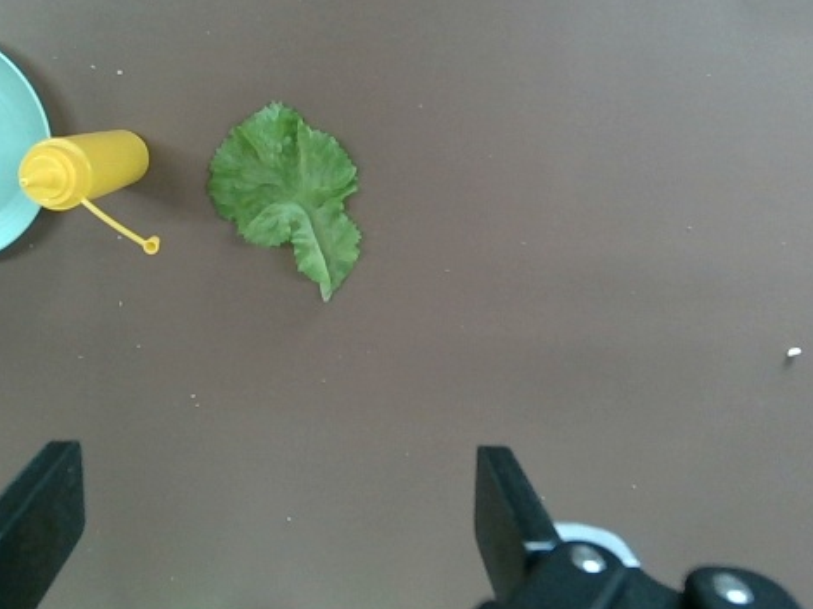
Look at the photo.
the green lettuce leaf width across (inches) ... 6
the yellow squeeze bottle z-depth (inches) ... 17
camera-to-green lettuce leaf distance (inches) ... 22
